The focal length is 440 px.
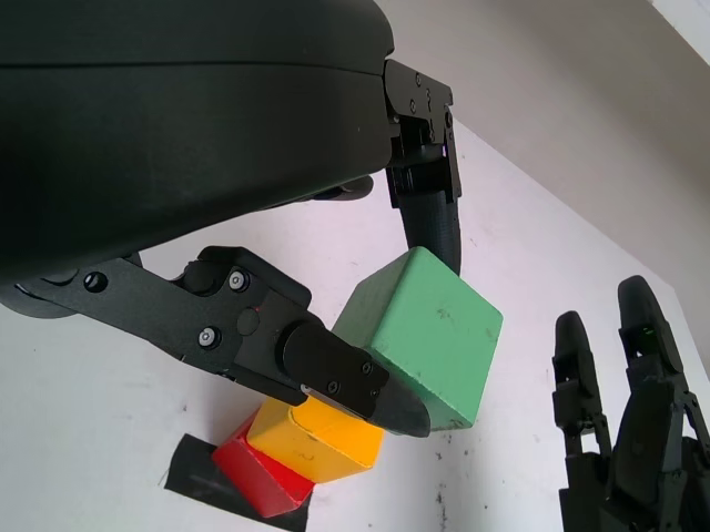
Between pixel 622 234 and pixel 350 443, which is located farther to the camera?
pixel 622 234

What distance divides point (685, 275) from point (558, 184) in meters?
0.285

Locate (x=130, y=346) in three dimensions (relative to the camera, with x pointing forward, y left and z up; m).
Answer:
(0.245, 0.127, -0.048)

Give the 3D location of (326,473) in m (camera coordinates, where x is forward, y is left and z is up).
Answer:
(0.201, 0.013, -0.098)

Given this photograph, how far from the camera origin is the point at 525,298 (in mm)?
455

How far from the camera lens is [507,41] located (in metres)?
0.534

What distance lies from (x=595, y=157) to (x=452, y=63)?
242 mm

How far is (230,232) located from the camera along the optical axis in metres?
0.308

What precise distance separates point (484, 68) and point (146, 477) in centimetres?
56.2

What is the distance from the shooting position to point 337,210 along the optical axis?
374mm

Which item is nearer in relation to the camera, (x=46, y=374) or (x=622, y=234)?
(x=46, y=374)

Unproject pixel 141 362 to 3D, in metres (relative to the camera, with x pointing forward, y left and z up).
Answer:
(0.245, 0.120, -0.057)

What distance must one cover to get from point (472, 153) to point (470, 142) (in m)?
0.020

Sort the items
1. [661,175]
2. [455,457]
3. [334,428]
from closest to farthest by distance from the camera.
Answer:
[334,428], [455,457], [661,175]

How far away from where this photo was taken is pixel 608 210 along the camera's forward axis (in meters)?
0.652

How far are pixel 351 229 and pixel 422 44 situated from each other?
31.9 cm

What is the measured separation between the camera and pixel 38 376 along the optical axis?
0.708 feet

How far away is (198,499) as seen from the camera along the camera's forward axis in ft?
0.748

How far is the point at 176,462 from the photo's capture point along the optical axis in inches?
9.08

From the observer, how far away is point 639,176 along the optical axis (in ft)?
1.999

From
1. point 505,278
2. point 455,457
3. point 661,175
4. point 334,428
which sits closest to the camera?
point 334,428

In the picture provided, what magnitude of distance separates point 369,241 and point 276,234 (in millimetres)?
86
